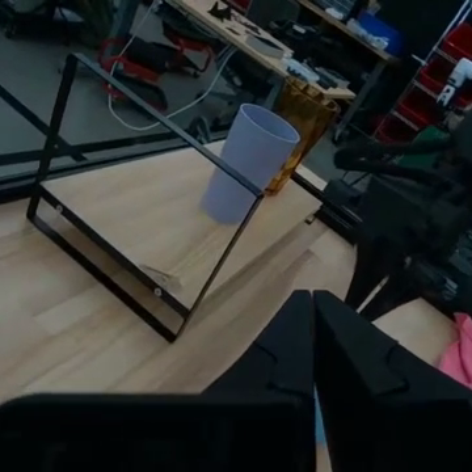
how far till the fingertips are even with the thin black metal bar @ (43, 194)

30.4 cm

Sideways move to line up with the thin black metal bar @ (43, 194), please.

Left by 23.4 cm

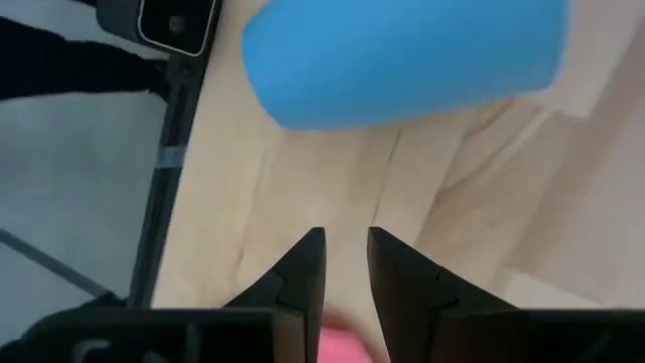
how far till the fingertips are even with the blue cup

1.8 cm

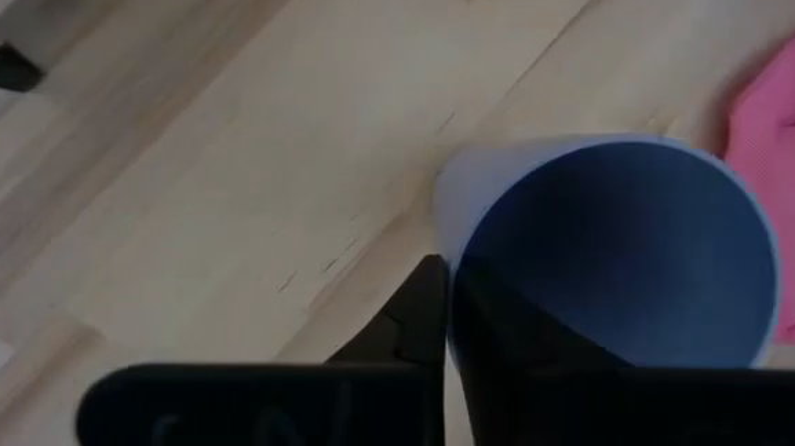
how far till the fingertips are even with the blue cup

4.0 cm

